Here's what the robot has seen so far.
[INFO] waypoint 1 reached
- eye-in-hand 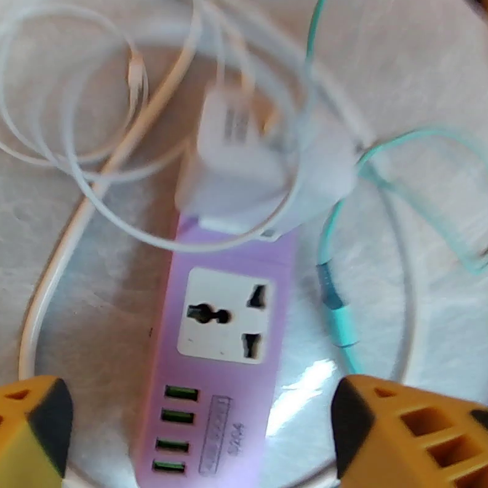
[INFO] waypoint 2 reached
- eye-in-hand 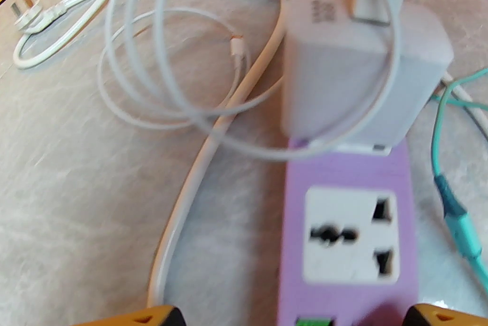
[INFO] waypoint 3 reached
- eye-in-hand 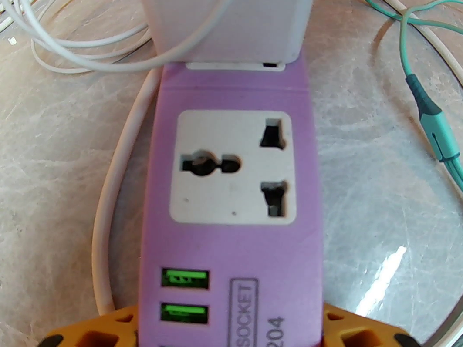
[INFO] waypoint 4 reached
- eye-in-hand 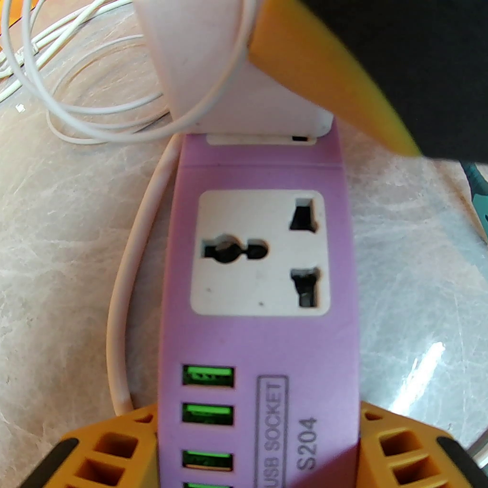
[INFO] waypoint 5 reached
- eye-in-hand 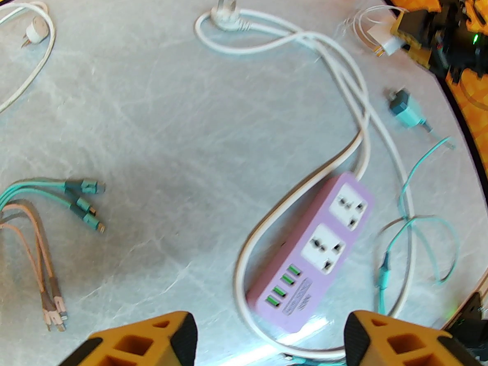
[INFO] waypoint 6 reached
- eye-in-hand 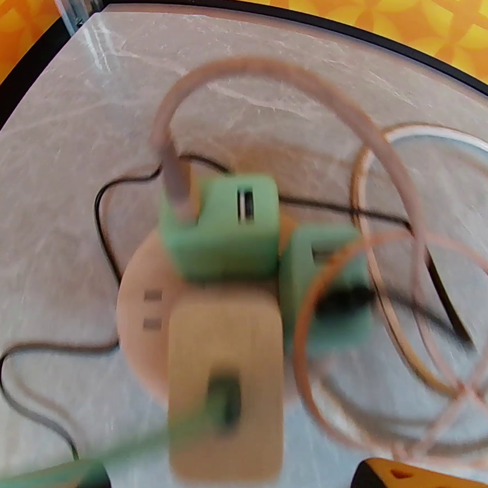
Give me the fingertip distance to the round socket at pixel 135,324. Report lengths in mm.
~85 millimeters
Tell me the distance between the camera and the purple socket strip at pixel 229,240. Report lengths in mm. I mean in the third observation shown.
~72 millimeters
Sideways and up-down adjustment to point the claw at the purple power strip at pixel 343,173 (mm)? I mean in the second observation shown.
28 millimeters to the right, 26 millimeters up
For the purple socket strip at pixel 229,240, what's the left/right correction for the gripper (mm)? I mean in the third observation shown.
7 millimeters to the right
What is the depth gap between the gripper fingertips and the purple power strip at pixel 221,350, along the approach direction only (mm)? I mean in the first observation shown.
~39 millimeters
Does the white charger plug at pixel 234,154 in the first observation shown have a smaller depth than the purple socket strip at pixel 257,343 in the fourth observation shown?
No
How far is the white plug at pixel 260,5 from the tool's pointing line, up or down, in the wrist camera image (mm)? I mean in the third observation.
90 millimeters up
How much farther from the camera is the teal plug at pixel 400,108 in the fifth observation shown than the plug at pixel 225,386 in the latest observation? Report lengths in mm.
249 millimeters
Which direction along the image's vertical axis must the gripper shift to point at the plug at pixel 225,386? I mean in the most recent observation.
Up
